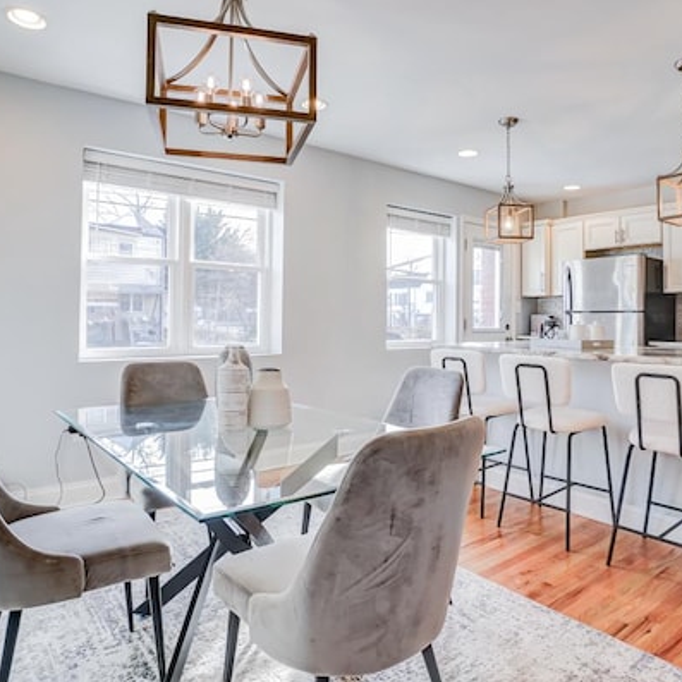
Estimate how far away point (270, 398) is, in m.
2.10
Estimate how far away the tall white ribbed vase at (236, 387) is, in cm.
212.3
